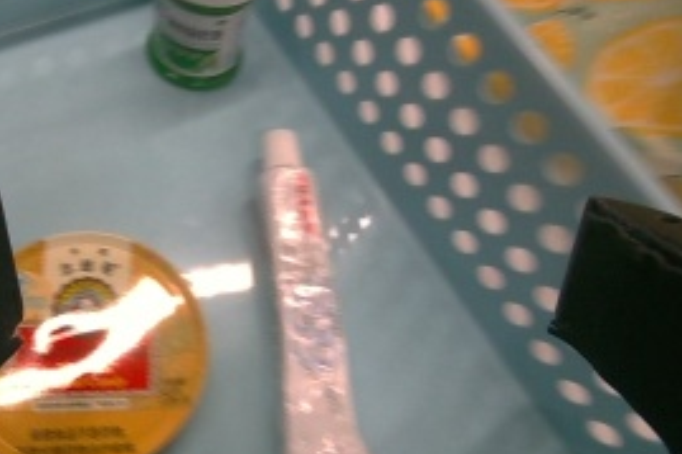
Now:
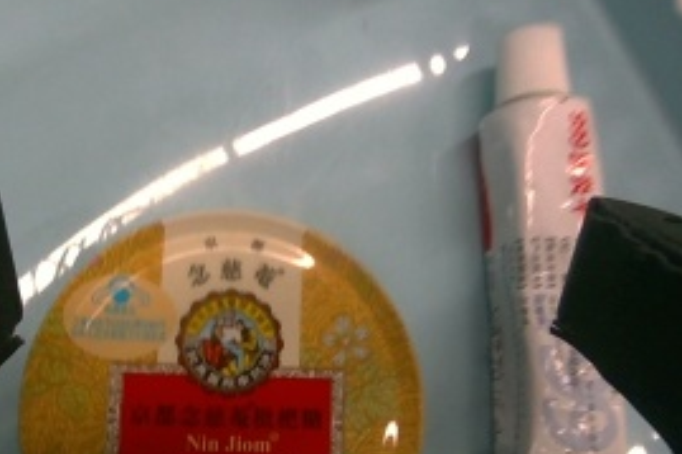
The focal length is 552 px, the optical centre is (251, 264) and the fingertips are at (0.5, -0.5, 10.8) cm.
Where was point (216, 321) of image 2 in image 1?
[76, 295]
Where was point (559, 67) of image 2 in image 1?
[293, 152]
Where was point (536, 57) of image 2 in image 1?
[278, 146]
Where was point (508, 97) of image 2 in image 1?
[263, 169]
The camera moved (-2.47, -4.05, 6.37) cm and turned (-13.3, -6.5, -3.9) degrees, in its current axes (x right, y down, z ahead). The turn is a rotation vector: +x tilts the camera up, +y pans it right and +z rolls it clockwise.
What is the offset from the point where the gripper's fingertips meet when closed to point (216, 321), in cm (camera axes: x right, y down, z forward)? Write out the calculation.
Match in image 1: (76, 295)
Lens distortion: small
Corrected for the turn = (76, 295) rotated by (13.3, 6.5, 3.9) degrees = (143, 157)
Shift in y = 157 − 321 = -164 px
Pixels from centre = 157 − 264 = -107 px
Depth = (focal length × move down − pixels from centre × move ahead) / shift = (552 × (-4.05) − (-107) × 6.37) / (-164) = (-2235.6 − (-681.59)) / (-164) = -1554.01 / (-164) = 9.5 cm
Right of the camera = (x − centre x) × depth / focal length = (216 − 251) × 9.5 / 552 = -0.6 cm
Down from the camera = (y − centre y) × depth / focal length = (321 − 264) × 9.5 / 552 = 1.0 cm
Offset = (right, down, depth) − fingertips = (-0.6, 1.0, 9.5) − (0.5, -0.5, 10.8) = (-1.1, 1.5, -1.3) cm
Between the fingers? maybe
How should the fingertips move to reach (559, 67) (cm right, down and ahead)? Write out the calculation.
Match in image 1: (293, 152)
Lens distortion: small
Corrected for the turn = (293, 152) rotated by (13.3, 6.5, 3.9) degrees = (376, 12)
Shift in x = 376 − 559 = -183 px
Pixels from centre = 376 − 251 = 125 px
Depth = (focal length × move right − pixels from centre × move ahead) / shift = (552 × (-2.47) − 125 × 6.37) / (-183) = (-1363.44 − 796.25) / (-183) = -2159.69 / (-183) = 11.8 cm
Right of the camera = (x − centre x) × depth / focal length = (559 − 251) × 11.8 / 552 = 6.6 cm
Down from the camera = (y − centre y) × depth / focal length = (67 − 264) × 11.8 / 552 = -4.2 cm
Offset = (right, down, depth) − fingertips = (6.6, -4.2, 11.8) − (0.5, -0.5, 10.8) = (6.1, -3.7, 1.0) cm
Between the fingers? no
